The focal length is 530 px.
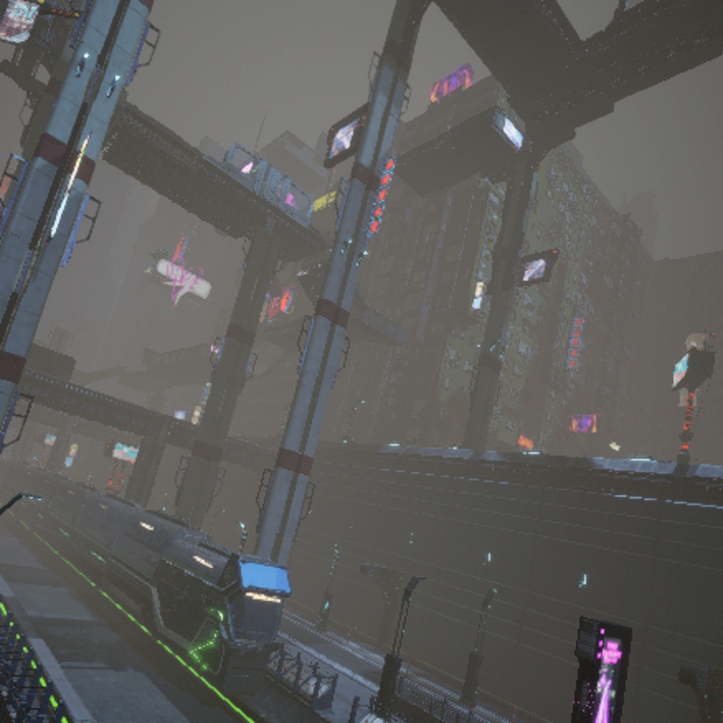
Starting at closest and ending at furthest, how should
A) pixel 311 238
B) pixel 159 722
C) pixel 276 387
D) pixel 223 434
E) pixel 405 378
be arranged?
pixel 159 722
pixel 223 434
pixel 311 238
pixel 405 378
pixel 276 387

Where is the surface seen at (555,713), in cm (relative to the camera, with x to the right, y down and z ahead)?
(984, 1803, 2628)

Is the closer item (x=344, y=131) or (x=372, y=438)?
(x=344, y=131)

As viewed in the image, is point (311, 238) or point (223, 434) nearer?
point (223, 434)

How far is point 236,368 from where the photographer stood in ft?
126

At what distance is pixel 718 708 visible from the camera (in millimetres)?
22049

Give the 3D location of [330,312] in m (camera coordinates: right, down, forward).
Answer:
(-1.91, -2.71, 31.24)

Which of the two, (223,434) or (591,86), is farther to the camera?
(591,86)

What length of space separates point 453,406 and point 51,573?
41.2 m

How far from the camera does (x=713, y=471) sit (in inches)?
1062

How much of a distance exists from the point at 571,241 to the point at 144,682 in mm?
74257

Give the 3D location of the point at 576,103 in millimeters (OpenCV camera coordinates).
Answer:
(15328, -18460, 42999)

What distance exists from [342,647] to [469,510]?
11.7 metres

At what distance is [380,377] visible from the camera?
204 feet

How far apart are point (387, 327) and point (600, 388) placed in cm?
3891

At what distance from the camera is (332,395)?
214 feet

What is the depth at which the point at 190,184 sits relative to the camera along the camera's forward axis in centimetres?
4003

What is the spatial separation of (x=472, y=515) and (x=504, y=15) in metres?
32.5

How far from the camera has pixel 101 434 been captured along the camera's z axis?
6564 cm

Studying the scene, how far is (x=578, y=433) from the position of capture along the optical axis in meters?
74.9

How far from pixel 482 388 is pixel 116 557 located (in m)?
28.1

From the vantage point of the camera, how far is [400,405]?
56049 millimetres

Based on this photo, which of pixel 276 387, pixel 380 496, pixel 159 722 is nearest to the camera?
pixel 159 722
